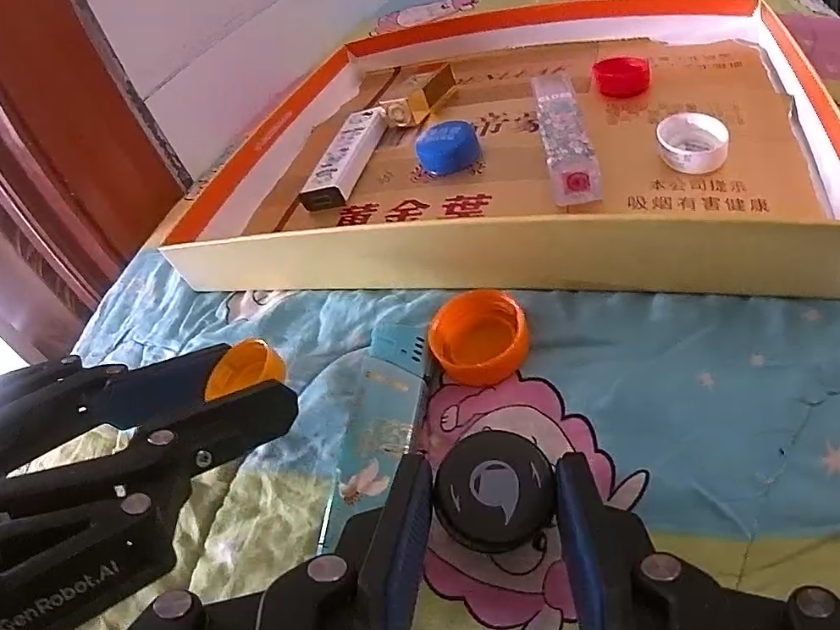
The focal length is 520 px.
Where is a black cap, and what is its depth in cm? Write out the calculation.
Location: (494, 485)
Edges: (494, 430), (494, 552)
Size in pixels = 552 - 430 = 122 px
Real size ≈ 2.9 cm
Depth = focal length × real size / size in pixels = 520 × 2.9 / 122 = 12.4 cm
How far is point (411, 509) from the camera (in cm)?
10.0
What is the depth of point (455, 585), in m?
0.12
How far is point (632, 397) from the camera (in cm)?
14.4
